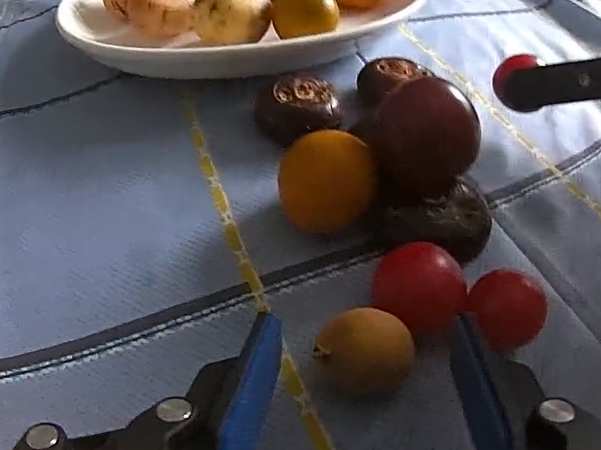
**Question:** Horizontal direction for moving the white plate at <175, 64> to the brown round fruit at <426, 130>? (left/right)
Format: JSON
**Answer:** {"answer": "right"}

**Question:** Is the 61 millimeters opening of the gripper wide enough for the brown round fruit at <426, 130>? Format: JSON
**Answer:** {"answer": true}

